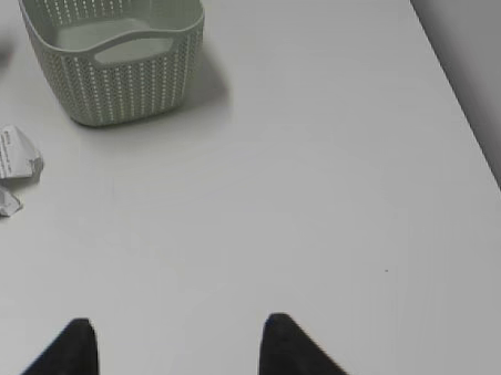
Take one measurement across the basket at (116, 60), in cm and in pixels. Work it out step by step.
Physical size: about 13.4 cm
Edges: (40, 63), (196, 63)
Apparent size = 196 - 40 = 156 px
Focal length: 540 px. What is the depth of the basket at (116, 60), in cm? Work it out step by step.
Distance from the camera = focal length * physical size / apparent size = 540 * 13.4 / 156 = 46.4 cm
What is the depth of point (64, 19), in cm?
59.5
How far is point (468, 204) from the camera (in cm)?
44.5
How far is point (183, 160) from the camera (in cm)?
48.0
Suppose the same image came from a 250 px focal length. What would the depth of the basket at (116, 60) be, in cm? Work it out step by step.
Distance from the camera = focal length * physical size / apparent size = 250 * 13.4 / 156 = 21.5 cm
